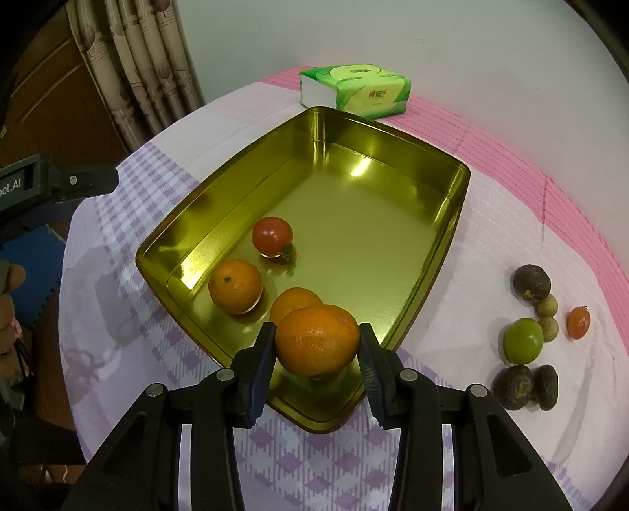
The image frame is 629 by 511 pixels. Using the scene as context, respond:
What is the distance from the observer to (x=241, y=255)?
0.631 ft

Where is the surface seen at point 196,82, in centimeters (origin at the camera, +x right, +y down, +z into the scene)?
(-53.7, -83.3, 75.0)

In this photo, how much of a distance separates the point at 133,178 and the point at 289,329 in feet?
1.124

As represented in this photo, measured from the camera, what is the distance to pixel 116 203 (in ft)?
0.795

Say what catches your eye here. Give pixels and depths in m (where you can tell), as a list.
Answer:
- cloth [463,275]: 0.179 m
- orange [317,339]: 0.095 m
- tin [452,220]
- tomato [271,236]: 0.170 m

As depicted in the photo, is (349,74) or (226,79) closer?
(349,74)

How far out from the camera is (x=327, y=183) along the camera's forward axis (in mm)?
225

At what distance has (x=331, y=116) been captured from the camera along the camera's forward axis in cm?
22.1

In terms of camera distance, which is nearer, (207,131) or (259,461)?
(259,461)

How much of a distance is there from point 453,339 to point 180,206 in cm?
23.0

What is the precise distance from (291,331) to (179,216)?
0.436ft

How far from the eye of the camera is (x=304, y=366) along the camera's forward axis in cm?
9.6

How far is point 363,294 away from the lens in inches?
6.87

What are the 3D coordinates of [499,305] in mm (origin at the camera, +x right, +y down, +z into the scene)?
(160, 33, 165)

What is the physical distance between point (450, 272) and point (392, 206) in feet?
0.260

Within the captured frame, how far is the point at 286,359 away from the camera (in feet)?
0.322

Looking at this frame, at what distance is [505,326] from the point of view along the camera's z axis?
15.6 centimetres

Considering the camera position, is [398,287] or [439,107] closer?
[398,287]
